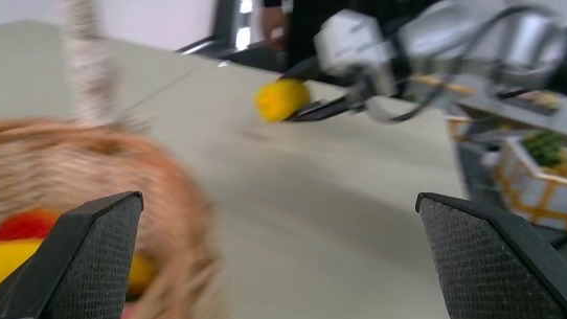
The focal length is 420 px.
The breadth of the small yellow oval lemon-like fruit at (x=280, y=97) is about 39 mm.
The real-world length of the small yellow oval lemon-like fruit at (x=280, y=97) comes to approximately 59 mm.
Along the camera's viewing axis, the small yellow oval lemon-like fruit at (x=280, y=97) is 443 mm out.
